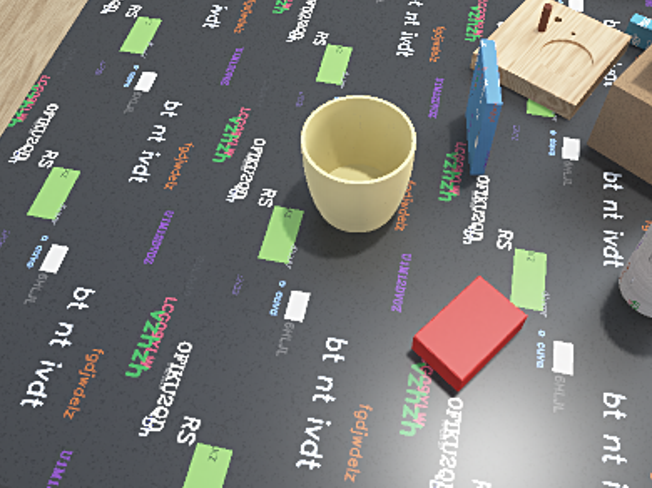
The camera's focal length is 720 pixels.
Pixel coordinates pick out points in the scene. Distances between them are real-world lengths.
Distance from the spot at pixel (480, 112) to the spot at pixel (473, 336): 7.3 inches
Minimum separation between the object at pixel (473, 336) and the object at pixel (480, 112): 4.5 inches
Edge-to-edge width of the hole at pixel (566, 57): 2.0 inches
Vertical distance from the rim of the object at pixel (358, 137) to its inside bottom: 3.1 inches
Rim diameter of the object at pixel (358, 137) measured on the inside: 3.3 inches
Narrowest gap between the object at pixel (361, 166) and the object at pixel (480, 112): 2.3 inches
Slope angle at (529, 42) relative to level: 0 deg
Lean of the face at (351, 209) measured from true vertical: 5 deg
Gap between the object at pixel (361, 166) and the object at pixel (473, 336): 3.4 inches
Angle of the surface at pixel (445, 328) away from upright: 90 deg
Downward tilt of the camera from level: 59 deg
